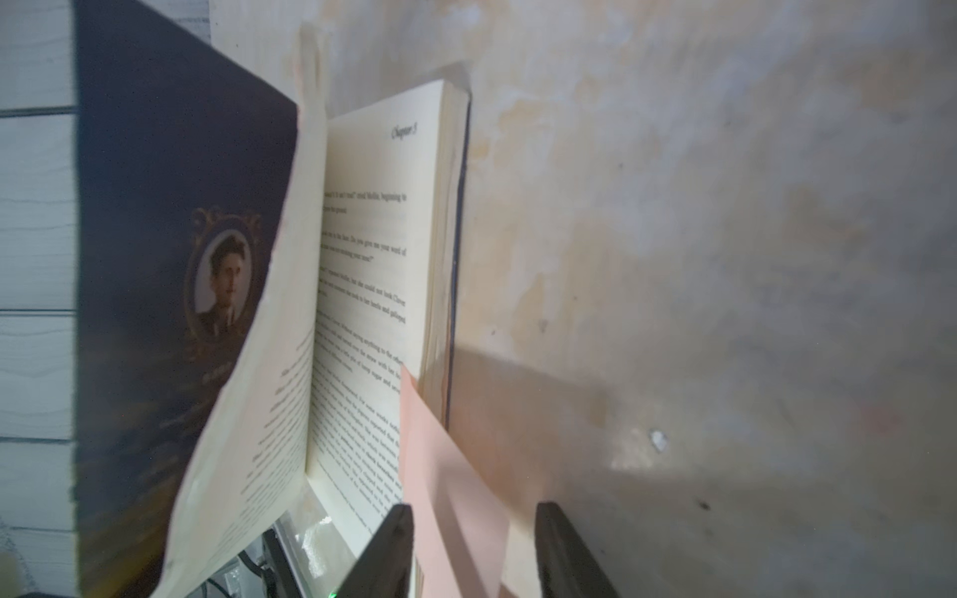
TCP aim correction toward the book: 8.2 cm to the left and 5.8 cm up.
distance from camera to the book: 10.4 cm.
